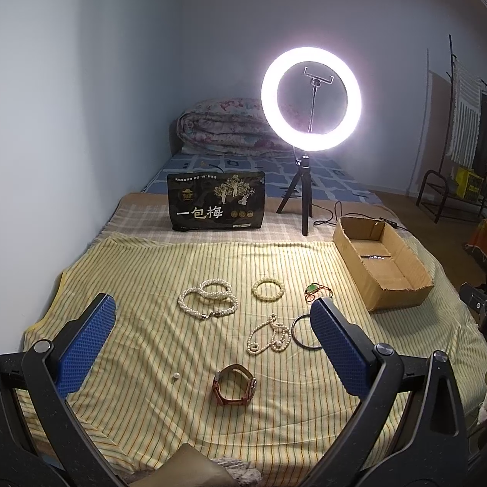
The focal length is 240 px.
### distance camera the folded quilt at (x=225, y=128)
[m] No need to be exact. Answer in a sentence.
In camera coordinates, the folded quilt at (x=225, y=128) has a depth of 1.24 meters.

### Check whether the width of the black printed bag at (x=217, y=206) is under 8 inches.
Yes.

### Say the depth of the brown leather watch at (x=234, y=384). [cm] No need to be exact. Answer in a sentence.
Seen from the camera, the brown leather watch at (x=234, y=384) lies at a depth of 28 centimeters.

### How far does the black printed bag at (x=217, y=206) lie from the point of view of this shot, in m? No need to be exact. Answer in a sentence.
Seen from the camera, the black printed bag at (x=217, y=206) lies at a depth of 0.59 meters.

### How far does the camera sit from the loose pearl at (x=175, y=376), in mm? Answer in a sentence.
The camera is separated from the loose pearl at (x=175, y=376) by 286 millimeters.

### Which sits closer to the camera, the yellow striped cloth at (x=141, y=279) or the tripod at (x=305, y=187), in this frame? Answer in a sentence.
In this photo, of the yellow striped cloth at (x=141, y=279) and the tripod at (x=305, y=187), the one closer to the camera is the yellow striped cloth.

